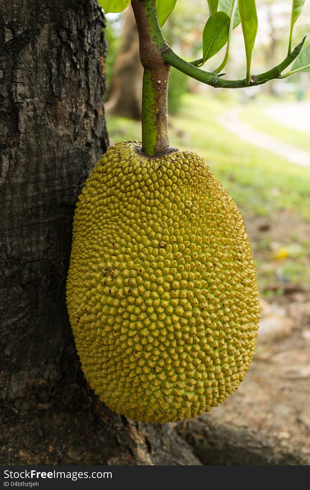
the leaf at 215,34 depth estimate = 887 millimetres
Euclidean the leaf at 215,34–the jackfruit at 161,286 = 335 millimetres
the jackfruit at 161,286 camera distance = 870 millimetres
